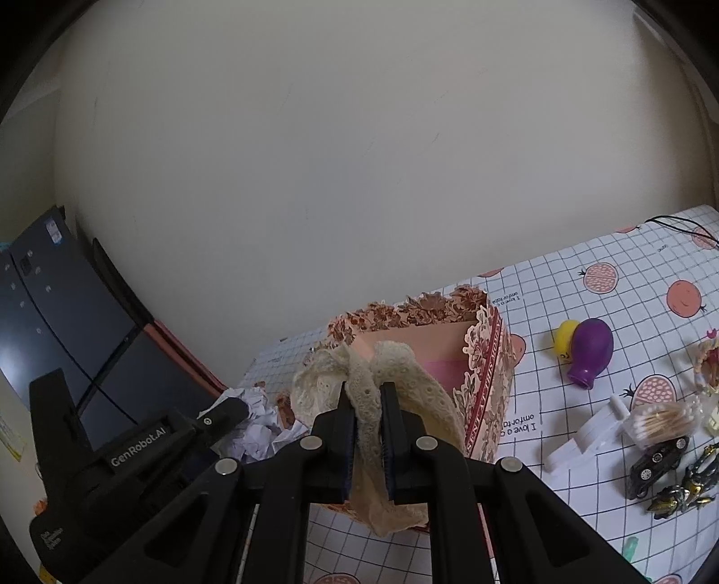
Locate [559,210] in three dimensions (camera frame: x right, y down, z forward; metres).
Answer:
(0.359, -0.182, 0.384)

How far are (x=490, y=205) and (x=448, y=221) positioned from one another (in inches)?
3.27

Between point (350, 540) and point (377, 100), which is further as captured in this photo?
point (377, 100)

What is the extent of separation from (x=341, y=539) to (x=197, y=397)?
962 mm

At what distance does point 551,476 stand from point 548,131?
18.95 inches

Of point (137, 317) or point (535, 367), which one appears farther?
point (137, 317)

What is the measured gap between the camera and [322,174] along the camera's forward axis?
0.463 metres

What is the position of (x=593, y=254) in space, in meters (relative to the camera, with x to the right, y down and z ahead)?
(0.372, -0.091, 0.322)

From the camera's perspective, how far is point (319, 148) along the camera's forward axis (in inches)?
16.99

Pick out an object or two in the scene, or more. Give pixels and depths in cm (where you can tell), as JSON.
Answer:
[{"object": "cream lace strip", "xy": [373, 391]}, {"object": "purple bulb toy", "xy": [591, 353], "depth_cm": 20.1}]

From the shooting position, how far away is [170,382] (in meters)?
0.867

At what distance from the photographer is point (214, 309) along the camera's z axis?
0.765m

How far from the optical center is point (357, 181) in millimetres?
462

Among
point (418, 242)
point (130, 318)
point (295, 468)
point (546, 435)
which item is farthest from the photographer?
point (130, 318)

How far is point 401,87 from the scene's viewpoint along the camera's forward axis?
330 millimetres

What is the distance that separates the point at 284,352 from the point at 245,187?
407 mm

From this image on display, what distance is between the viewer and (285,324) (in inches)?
29.08

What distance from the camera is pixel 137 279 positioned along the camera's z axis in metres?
0.774
